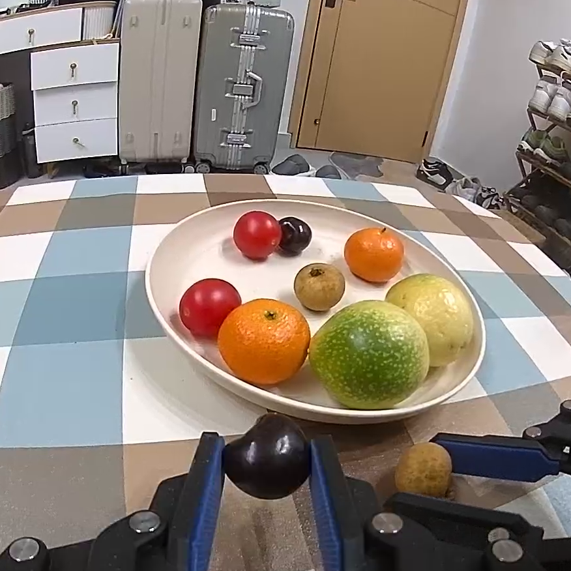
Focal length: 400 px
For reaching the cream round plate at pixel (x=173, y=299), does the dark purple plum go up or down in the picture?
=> up
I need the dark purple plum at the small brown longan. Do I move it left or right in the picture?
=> right
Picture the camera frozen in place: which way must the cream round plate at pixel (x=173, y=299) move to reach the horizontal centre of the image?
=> right
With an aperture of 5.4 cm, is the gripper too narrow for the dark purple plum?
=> no
